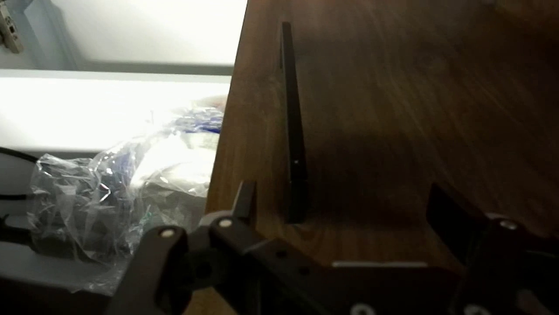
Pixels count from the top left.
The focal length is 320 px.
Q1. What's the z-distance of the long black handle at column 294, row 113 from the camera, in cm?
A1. 19

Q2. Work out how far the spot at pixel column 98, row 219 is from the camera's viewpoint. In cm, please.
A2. 27

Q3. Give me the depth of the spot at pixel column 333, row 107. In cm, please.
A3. 26

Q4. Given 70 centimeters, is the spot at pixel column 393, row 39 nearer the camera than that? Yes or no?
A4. Yes

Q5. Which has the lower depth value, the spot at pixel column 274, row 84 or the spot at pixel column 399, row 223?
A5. spot at pixel column 399, row 223

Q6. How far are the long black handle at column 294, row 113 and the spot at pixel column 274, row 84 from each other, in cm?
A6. 10

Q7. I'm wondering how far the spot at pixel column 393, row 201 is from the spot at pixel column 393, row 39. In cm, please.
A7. 27

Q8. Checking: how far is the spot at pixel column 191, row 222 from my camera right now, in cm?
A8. 26

